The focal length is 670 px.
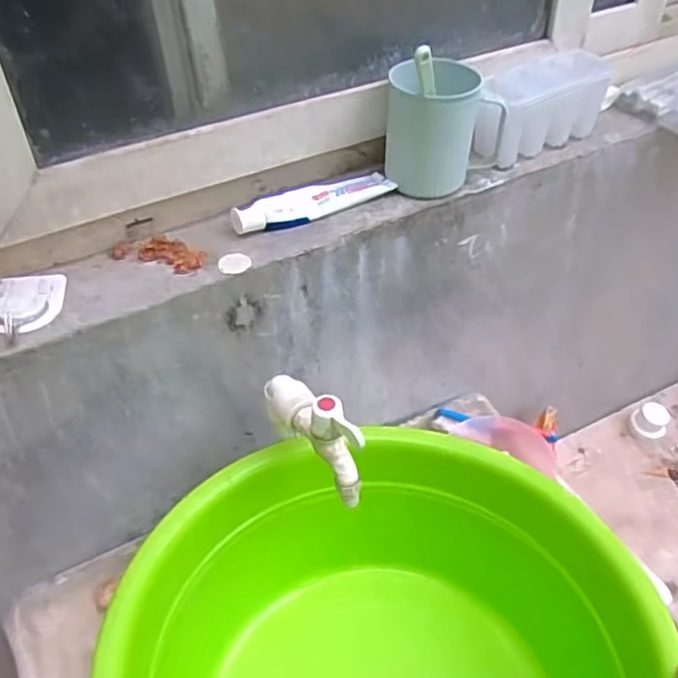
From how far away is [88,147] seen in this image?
549 millimetres

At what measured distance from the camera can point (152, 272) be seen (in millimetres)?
592

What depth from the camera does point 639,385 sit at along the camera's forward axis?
1165mm

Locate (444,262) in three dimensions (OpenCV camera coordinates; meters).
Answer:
(0.112, -0.082, 0.716)

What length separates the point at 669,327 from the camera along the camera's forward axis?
3.644 feet

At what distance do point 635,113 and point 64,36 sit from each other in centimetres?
62.9

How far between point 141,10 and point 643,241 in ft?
2.254

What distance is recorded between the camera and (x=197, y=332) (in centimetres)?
59.4

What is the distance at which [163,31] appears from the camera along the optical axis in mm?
554

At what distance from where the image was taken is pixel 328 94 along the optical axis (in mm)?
630

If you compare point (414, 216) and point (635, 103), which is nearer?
point (414, 216)

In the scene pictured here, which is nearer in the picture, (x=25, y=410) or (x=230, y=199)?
(x=25, y=410)

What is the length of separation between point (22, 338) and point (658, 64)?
798mm

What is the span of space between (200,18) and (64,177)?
0.177m

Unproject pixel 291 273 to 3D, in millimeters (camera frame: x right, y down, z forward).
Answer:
(-44, -60, 614)

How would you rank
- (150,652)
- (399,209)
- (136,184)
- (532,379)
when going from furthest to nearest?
(532,379) → (399,209) → (136,184) → (150,652)

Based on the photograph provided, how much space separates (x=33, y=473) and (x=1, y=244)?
0.199 meters

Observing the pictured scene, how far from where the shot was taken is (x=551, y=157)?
0.733 meters

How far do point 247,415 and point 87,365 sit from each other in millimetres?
192

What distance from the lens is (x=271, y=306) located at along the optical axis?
62.7 cm

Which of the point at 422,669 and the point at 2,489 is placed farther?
the point at 422,669

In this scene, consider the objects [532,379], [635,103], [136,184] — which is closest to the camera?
[136,184]

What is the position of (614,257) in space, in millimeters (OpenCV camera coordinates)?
(365, -108, 889)
